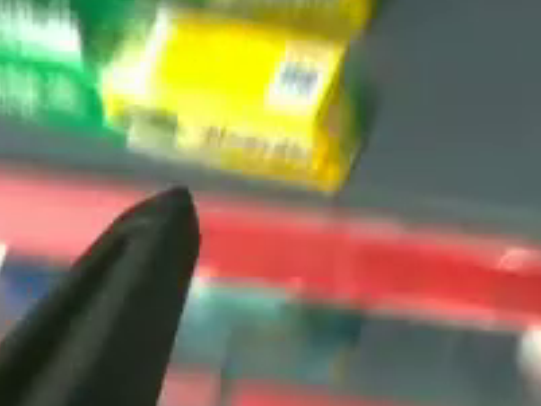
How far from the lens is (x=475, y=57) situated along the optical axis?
0.345 m

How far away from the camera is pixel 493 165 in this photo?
322 millimetres

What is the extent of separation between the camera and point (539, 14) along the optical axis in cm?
34.6

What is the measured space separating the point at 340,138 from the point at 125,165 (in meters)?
0.092

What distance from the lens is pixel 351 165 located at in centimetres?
33.7

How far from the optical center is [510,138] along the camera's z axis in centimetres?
32.5

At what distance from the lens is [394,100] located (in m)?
0.347

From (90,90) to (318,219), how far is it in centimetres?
9.5

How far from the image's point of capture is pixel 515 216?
1.018ft

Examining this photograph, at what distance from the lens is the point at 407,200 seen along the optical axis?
1.070 ft

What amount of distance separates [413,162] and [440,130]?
1.7 centimetres

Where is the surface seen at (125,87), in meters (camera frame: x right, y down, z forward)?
(-0.048, -0.040, 0.335)

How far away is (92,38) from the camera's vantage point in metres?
0.344

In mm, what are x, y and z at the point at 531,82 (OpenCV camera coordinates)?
(101, -48, 333)

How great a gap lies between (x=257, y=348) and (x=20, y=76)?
0.405 metres

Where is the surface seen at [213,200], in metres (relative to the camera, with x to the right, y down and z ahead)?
(-0.019, -0.001, 0.351)
